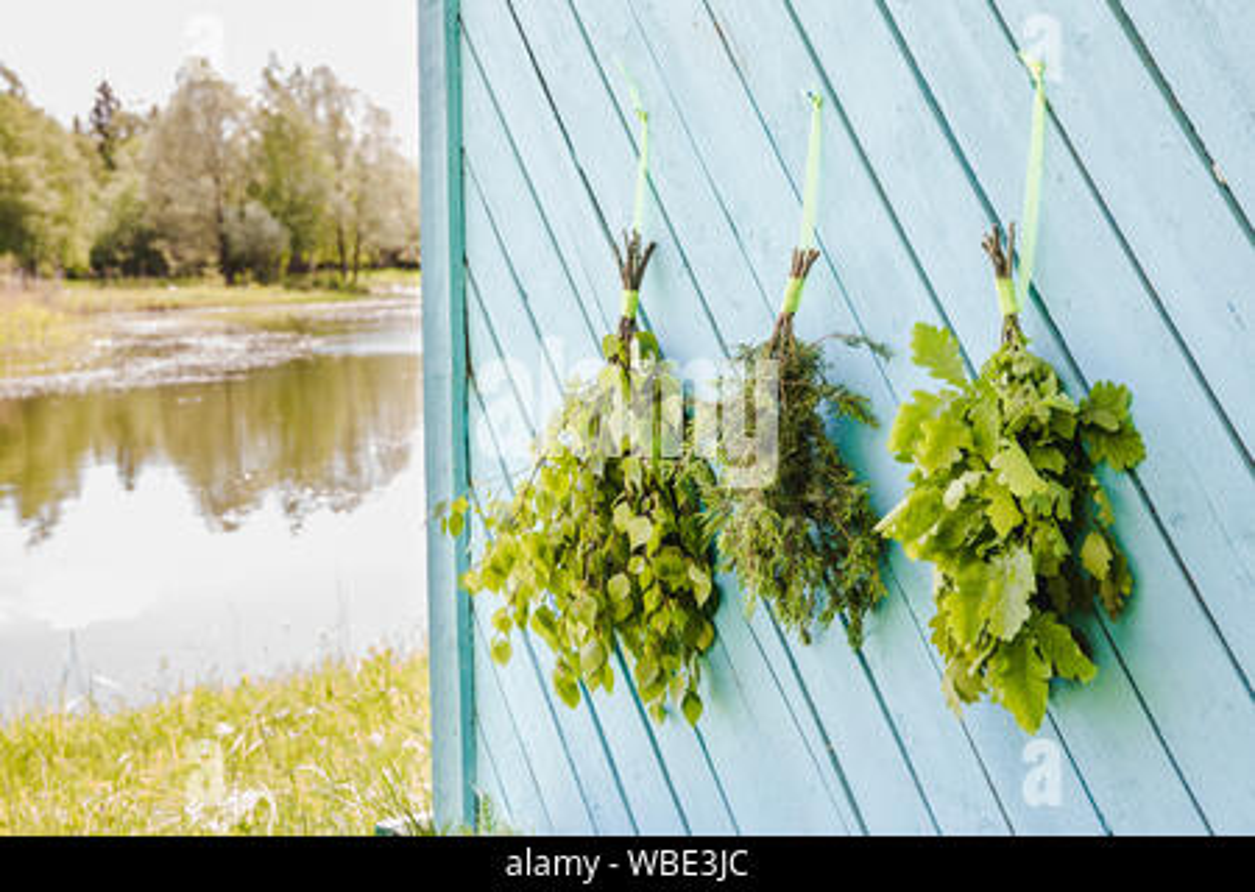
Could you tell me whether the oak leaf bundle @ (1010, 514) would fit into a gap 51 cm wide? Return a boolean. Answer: true
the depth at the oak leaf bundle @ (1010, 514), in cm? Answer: about 160.1 cm
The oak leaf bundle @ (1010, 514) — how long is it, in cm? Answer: about 49.0 cm
